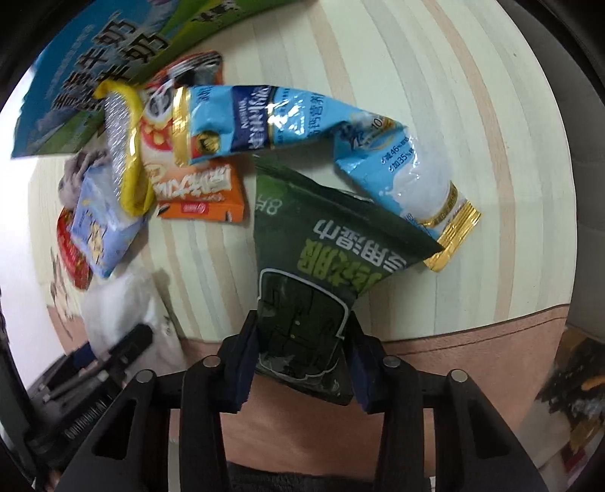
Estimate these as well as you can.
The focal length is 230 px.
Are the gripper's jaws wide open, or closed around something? They are closed around a dark green packet.
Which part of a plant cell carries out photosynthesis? The chloroplast
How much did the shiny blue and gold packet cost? The photo can't tell me that.
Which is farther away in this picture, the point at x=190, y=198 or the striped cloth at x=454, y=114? the point at x=190, y=198
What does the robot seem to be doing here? It seems to be picking up packaged items from a striped surface.
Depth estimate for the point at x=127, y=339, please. roughly 12.5 centimetres
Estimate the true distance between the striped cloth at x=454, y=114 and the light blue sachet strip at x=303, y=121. roughly 7.9 centimetres
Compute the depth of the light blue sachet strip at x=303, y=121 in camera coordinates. roughly 8.5 centimetres
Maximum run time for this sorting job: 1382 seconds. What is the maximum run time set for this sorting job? 1382 seconds
